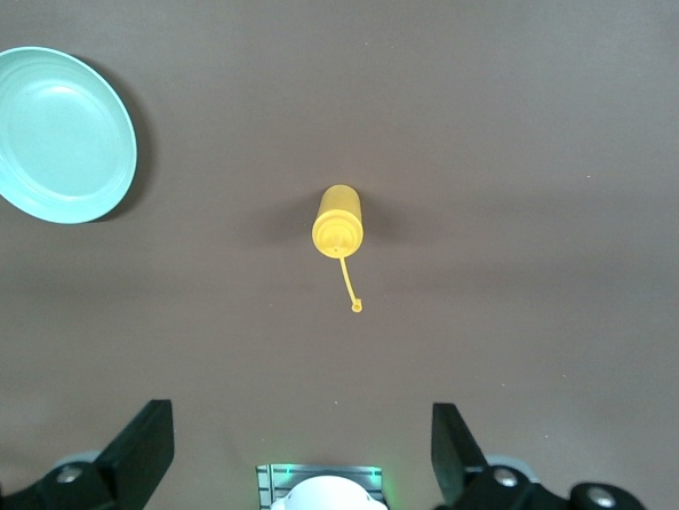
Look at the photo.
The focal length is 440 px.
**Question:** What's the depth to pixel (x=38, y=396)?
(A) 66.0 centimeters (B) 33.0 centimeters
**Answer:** (A) 66.0 centimeters

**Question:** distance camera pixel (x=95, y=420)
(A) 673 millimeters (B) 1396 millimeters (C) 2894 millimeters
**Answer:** (A) 673 millimeters

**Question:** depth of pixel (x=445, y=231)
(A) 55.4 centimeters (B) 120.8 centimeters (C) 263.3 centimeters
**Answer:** (A) 55.4 centimeters

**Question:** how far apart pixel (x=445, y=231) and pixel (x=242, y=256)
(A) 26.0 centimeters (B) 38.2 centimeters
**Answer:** (A) 26.0 centimeters

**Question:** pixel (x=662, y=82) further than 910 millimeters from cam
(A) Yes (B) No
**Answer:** (B) No

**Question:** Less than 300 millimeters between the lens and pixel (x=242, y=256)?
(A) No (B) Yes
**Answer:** (A) No

